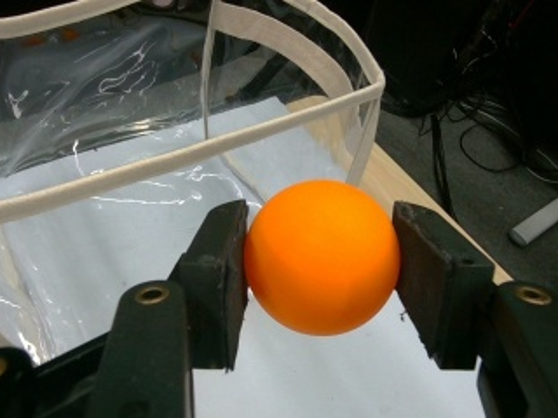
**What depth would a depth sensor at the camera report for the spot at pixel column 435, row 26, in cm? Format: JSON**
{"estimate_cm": 131.1}

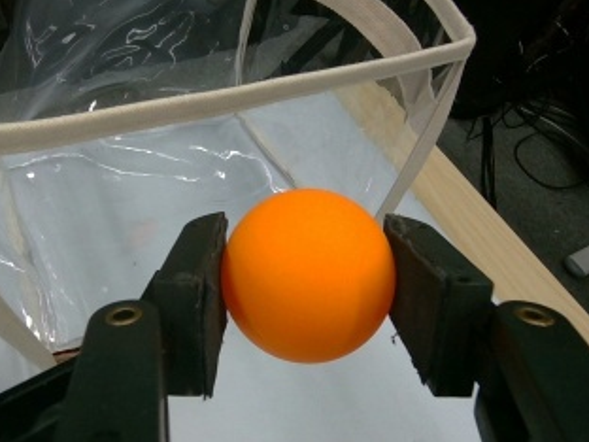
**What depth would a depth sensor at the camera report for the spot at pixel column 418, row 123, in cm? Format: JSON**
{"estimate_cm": 24.7}

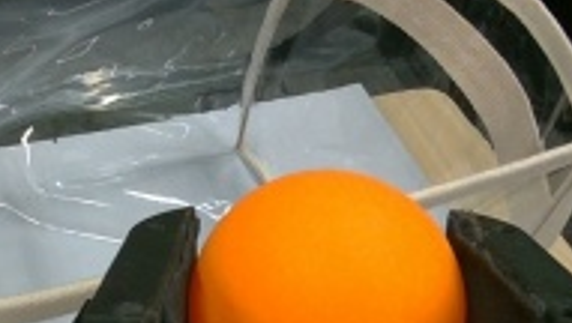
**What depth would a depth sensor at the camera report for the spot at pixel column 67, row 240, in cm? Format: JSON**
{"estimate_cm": 38.0}

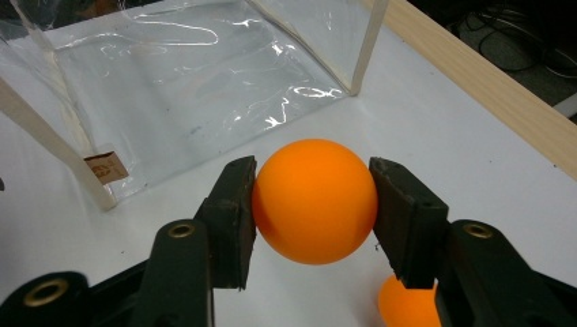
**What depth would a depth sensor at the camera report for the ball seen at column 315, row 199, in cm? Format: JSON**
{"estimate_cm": 6.8}

